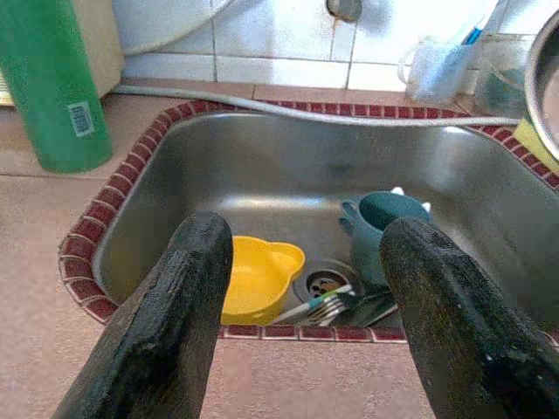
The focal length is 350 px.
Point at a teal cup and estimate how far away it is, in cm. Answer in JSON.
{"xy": [369, 214], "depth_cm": 41.6}
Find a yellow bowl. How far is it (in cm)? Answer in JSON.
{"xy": [266, 266], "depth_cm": 37.6}
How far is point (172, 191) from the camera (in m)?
0.392
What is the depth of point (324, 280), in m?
0.426
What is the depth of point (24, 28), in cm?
23.3
